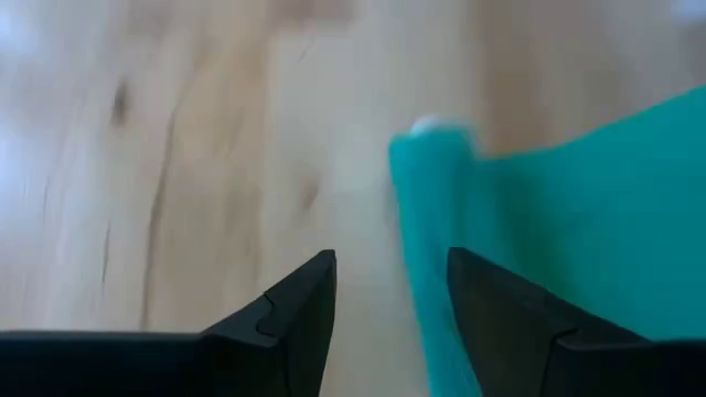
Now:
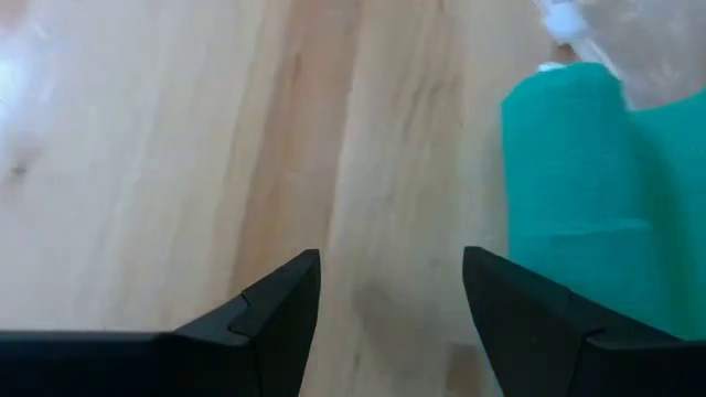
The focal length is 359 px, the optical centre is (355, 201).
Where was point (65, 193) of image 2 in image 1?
[337, 211]
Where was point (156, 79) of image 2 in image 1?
[375, 111]
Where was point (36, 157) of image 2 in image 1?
[304, 187]
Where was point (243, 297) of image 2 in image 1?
on the gripper
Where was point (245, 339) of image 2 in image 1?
on the gripper
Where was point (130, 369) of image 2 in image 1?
on the gripper
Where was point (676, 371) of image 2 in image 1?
on the gripper
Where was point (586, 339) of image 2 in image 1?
on the gripper
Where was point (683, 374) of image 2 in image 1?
on the gripper
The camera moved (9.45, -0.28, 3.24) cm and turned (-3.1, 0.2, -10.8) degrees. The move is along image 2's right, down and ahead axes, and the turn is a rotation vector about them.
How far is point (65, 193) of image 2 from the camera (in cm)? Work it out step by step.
Match in image 1: (337, 211)
Lens distortion: small
Corrected for the turn = (337, 211) rotated by (3.1, -0.2, 10.8) degrees = (336, 188)
Disparity in x = 336 − 65 = 271 px
Pixels from centre = 336 − 355 = -19 px
Depth = (focal length × move right − pixels from centre × move ahead) ÷ disparity = (359 × 9.45 − (-19) × 3.24) ÷ 271 = (3392.55 − (-61.56)) ÷ 271 = 3454.11 ÷ 271 = 12.7 cm
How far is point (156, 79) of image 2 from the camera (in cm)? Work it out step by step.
Match in image 1: (375, 111)
Lens distortion: small
Corrected for the turn = (375, 111) rotated by (3.1, -0.2, 10.8) degrees = (393, 96)
Disparity in x = 393 − 156 = 237 px
Pixels from centre = 393 − 355 = 38 px
Depth = (focal length × move right − pixels from centre × move ahead) ÷ disparity = (359 × 9.45 − 38 × 3.24) ÷ 237 = (3392.55 − 123.12) ÷ 237 = 3269.43 ÷ 237 = 13.8 cm
